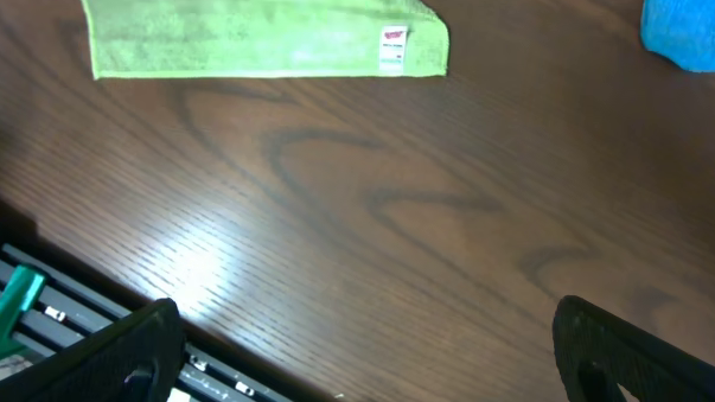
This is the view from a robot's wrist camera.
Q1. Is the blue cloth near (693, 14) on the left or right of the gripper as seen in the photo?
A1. right

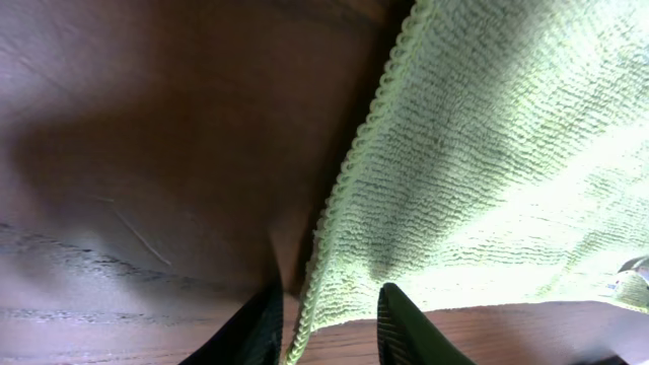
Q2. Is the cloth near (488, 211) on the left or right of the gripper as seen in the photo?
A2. right

